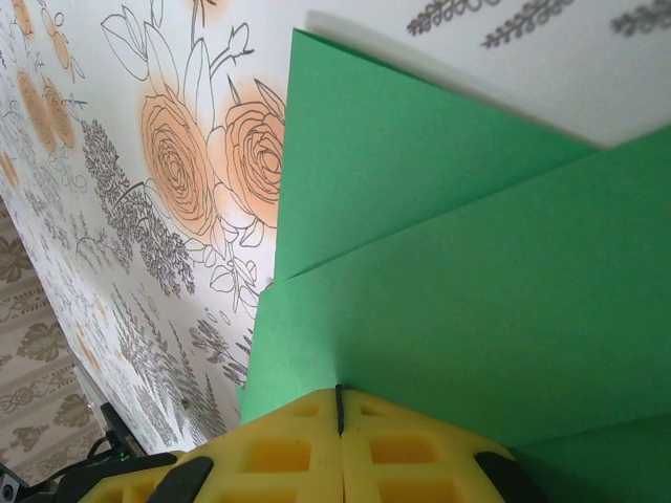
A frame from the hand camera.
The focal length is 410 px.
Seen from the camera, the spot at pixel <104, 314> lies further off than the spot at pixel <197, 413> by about 0.082 meters.
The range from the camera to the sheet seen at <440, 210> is 0.059 meters.
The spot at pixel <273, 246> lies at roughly 0.091 meters from the camera.
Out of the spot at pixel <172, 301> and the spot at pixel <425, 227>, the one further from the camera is the spot at pixel <172, 301>.
